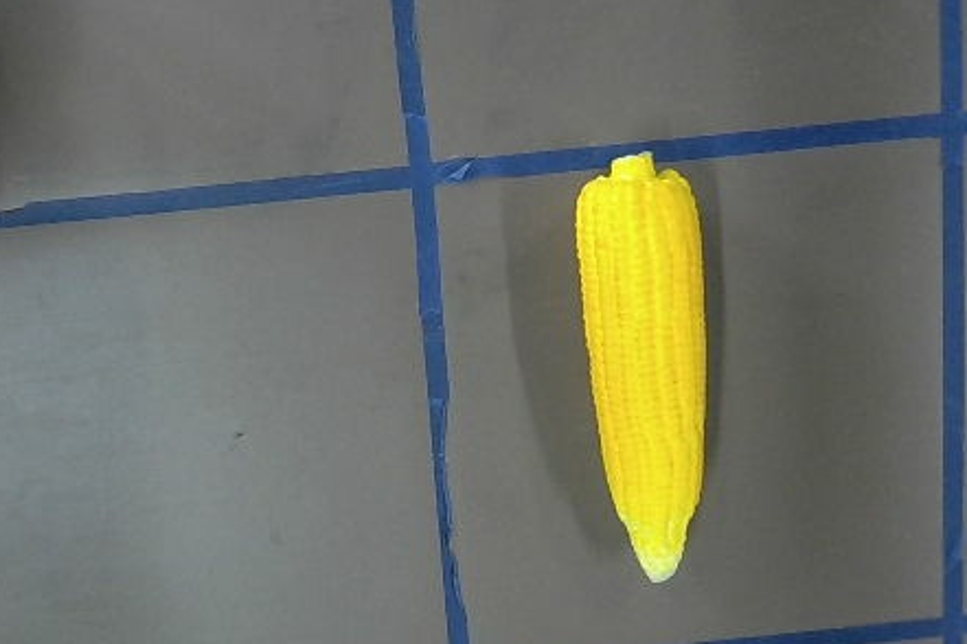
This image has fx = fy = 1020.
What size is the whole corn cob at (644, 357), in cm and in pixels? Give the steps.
Physical size ≈ 18.8 cm
Endpoints: (635, 156), (655, 581)
Size in the image = √((655 - 635)² + (581 - 156)²) = 425 px
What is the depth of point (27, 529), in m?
0.474
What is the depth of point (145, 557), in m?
0.477
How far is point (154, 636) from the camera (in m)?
0.483
